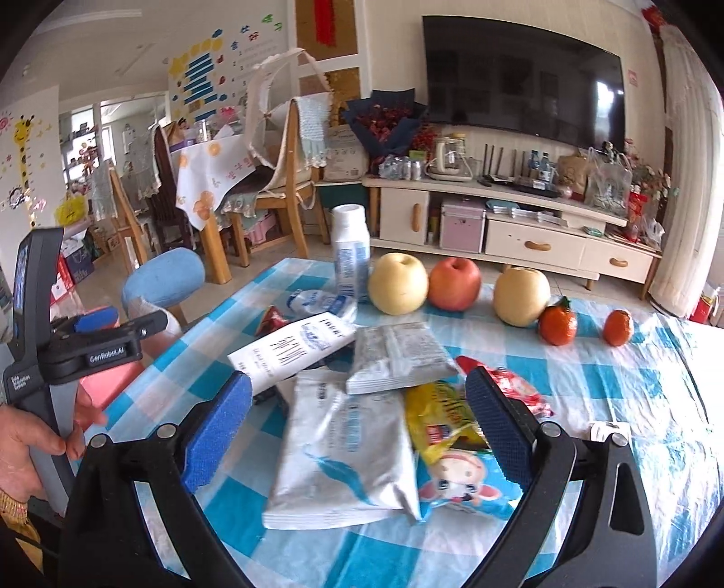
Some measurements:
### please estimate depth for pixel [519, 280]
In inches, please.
Its depth is about 12 in.

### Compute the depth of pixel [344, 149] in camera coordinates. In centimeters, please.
I'd estimate 143 cm.

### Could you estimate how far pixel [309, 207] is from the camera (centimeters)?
Maybe 151 cm.

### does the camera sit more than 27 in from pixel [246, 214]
Yes

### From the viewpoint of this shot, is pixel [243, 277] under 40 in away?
No

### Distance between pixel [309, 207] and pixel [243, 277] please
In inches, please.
That's roughly 22 in.

